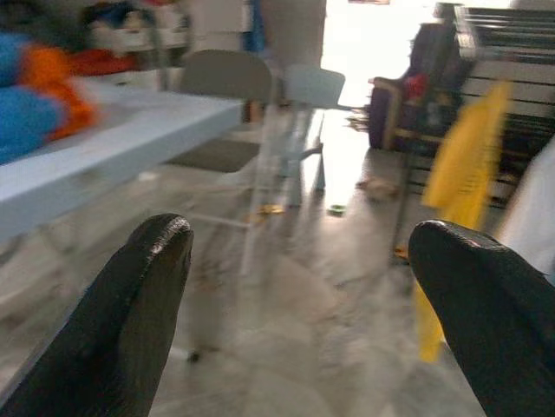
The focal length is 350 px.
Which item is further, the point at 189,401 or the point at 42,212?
the point at 189,401

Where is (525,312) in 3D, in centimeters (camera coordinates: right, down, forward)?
(4.3, 1.8, 6.2)

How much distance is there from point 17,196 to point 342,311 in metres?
0.969

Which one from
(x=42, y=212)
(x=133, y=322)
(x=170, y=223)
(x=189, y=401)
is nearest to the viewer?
(x=133, y=322)

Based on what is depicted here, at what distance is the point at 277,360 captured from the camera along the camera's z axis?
97.4 centimetres

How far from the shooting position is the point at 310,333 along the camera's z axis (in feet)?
3.451

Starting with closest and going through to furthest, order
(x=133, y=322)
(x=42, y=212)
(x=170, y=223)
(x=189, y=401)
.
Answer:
(x=133, y=322) < (x=170, y=223) < (x=42, y=212) < (x=189, y=401)

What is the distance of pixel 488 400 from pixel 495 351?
0.011m

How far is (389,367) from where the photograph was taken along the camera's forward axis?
0.975 meters

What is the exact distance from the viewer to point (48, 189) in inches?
13.95

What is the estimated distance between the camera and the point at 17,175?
36.9cm

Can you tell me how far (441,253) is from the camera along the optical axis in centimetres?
8.8

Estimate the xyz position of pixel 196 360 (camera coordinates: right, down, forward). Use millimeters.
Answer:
(-231, 418, 965)

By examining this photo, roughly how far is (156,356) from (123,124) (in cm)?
50.1

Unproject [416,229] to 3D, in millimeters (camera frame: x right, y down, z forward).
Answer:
(38, 6, 100)

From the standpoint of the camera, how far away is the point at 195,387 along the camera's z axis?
905mm

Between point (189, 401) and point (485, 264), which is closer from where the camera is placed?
point (485, 264)

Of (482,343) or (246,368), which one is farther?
(246,368)

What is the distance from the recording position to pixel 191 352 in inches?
38.75

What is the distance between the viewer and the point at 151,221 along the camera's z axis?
0.090 meters

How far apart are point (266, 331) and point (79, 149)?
2.582 ft

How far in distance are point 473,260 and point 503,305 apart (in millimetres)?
12
